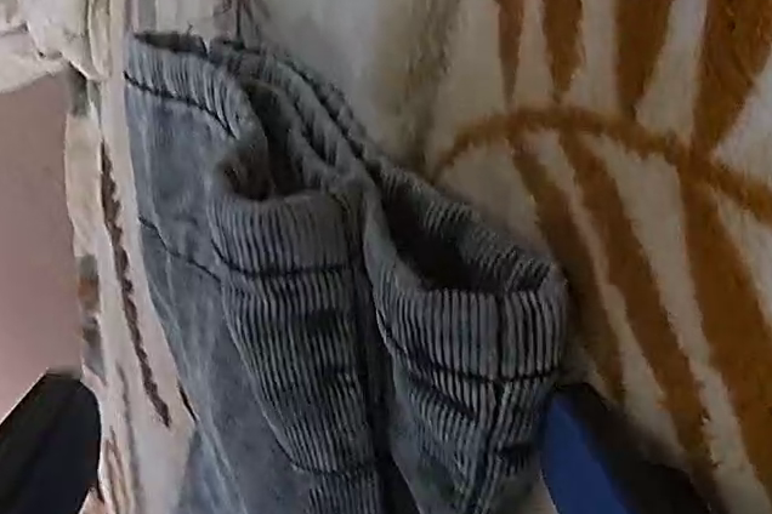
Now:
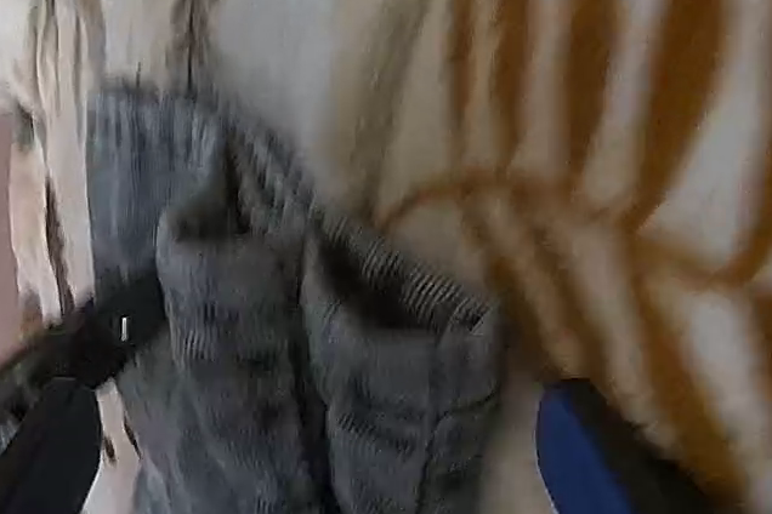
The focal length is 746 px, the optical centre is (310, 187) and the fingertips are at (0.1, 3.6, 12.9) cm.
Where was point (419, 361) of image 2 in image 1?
[482, 321]
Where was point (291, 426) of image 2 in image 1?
[351, 389]
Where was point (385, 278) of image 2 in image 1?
[446, 229]
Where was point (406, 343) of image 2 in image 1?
[467, 301]
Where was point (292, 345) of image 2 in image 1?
[353, 303]
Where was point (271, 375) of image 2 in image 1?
[331, 335]
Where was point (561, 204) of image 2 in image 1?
[617, 140]
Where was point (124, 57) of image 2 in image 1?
[174, 14]
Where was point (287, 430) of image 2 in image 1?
[346, 394]
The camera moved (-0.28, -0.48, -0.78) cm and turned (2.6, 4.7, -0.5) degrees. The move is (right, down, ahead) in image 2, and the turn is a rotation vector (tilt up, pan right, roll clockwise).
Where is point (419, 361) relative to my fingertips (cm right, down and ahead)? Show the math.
Match in image 1: (482, 321)
Lens distortion: too large to triangulate
Depth by eye ≈ 12.9 cm
Right of the camera = (x - centre x) * depth / focal length = (419 - 310) * 12.9 / 746 = 1.9 cm
Down from the camera = (y - centre y) * depth / focal length = (361 - 187) * 12.9 / 746 = 3.0 cm
Offset = (right, down, depth) - fingertips = (1.9, 3.0, 12.9) - (0.1, 3.6, 12.9) = (1.8, -0.6, 0.0) cm
Between the fingers? yes
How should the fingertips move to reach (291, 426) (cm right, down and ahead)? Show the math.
Match in image 1: (351, 389)
Lens distortion: too large to triangulate
Depth by eye ≈ 16.1 cm
Right of the camera = (x - centre x) * depth / focal length = (291 - 310) * 16.1 / 746 = -0.4 cm
Down from the camera = (y - centre y) * depth / focal length = (426 - 187) * 16.1 / 746 = 5.2 cm
Offset = (right, down, depth) - fingertips = (-0.4, 5.2, 16.1) - (0.1, 3.6, 12.9) = (-0.5, 1.6, 3.2) cm
Between the fingers? no
